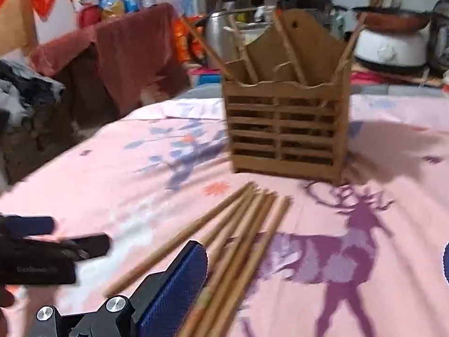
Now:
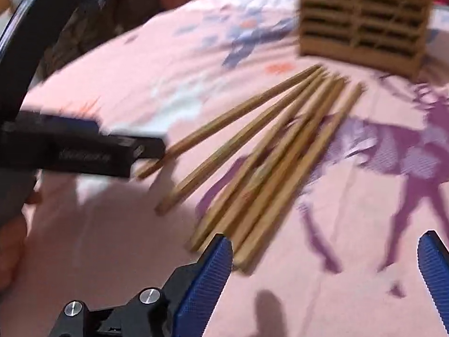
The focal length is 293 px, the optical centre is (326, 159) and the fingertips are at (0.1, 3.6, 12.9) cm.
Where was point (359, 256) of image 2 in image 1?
out of view
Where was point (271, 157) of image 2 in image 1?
[214, 278]
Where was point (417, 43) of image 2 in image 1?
[335, 150]
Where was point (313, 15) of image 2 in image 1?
[241, 135]
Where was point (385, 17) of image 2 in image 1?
[303, 131]
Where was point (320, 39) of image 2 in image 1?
[249, 156]
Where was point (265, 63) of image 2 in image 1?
[203, 184]
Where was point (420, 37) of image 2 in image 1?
[337, 144]
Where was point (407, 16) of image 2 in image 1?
[323, 127]
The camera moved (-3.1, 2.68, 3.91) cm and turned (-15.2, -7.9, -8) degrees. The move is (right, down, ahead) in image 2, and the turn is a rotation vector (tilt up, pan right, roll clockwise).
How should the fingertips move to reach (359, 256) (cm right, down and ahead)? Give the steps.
Same point in image 1: out of view, so can't triangulate
Estimated depth ≈ 14.7 cm
Right of the camera ≈ 1.7 cm
Down from the camera ≈ 5.1 cm
Offset = (right, down, depth) - fingertips = (1.7, 5.1, 14.7) - (0.1, 3.6, 12.9) = (1.6, 1.5, 1.8) cm
Between the fingers? no
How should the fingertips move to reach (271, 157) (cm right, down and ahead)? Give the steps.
Same point in image 1: (214, 278)
Lens distortion: too large to triangulate
Estimated depth ≈ 19.2 cm
Right of the camera = (x - centre x) × depth / focal length = (271 - 326) × 19.2 / 293 = -3.6 cm
Down from the camera = (y - centre y) × depth / focal length = (157 - 159) × 19.2 / 293 = -0.1 cm
Offset = (right, down, depth) - fingertips = (-3.6, -0.1, 19.2) - (0.1, 3.6, 12.9) = (-3.7, -3.7, 6.3) cm
Between the fingers? no
